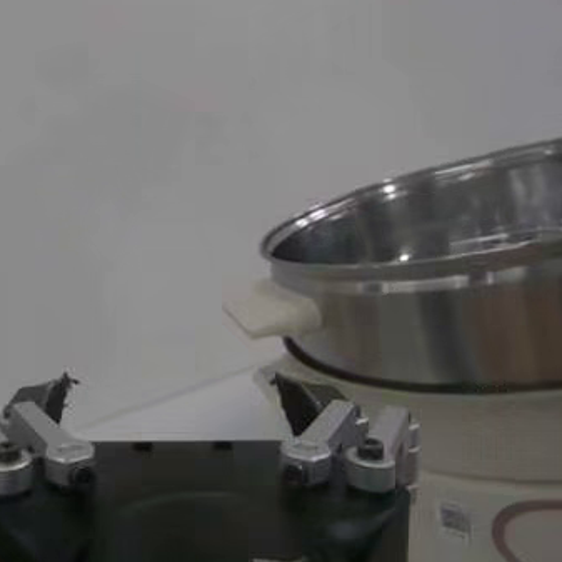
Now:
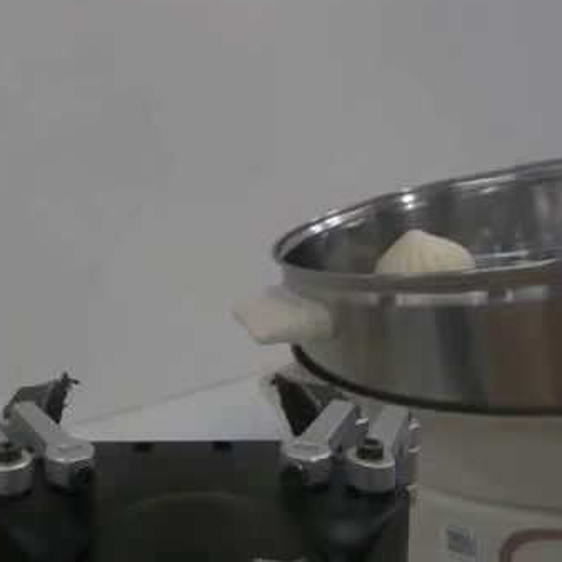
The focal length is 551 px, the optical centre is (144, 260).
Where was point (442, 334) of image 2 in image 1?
[427, 318]
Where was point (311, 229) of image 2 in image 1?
[296, 223]
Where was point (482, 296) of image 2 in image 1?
[464, 279]
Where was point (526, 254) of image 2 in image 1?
[505, 237]
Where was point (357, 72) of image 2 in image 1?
[335, 67]
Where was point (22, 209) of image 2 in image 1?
[11, 218]
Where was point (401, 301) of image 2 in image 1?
[386, 288]
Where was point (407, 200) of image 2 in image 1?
[389, 191]
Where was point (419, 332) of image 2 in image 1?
[404, 317]
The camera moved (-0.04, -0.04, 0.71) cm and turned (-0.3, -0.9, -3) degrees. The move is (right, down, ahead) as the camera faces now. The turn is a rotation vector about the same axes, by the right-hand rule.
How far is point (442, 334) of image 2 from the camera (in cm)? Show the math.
Same point in image 1: (427, 318)
Lens distortion: small
With the camera's turn undone = (427, 318) rotated by (0.3, 0.9, 3) degrees = (434, 331)
Disparity in x = 434 - 442 = -8 px, too small to triangulate
Depth: about 28.2 cm
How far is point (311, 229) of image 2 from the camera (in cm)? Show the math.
Same point in image 1: (296, 223)
Lens distortion: small
With the camera's turn undone = (296, 223) rotated by (0.3, 0.9, 3) degrees = (307, 228)
Disparity in x = 307 - 311 = -4 px, too small to triangulate
Depth: about 45.5 cm
